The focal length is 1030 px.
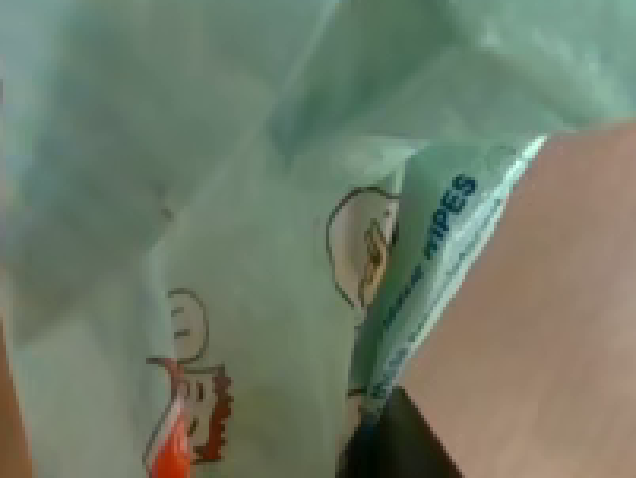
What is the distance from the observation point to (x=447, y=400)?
193 millimetres

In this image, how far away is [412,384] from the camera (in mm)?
192

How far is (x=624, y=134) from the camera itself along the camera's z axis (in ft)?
0.572

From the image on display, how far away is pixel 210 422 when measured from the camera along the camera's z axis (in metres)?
0.069

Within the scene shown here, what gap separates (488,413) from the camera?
0.194 meters

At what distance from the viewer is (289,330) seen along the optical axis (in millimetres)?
71

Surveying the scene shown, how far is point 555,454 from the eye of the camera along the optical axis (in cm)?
19.6

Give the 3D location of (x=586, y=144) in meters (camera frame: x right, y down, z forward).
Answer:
(0.044, -0.016, 0.175)

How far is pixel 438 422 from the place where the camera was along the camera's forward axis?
0.639 feet

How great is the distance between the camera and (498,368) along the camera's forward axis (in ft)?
0.625

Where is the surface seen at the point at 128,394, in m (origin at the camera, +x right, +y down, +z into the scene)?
(-0.013, 0.010, 0.068)

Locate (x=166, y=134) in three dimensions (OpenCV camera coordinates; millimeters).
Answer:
(-10, -7, 66)
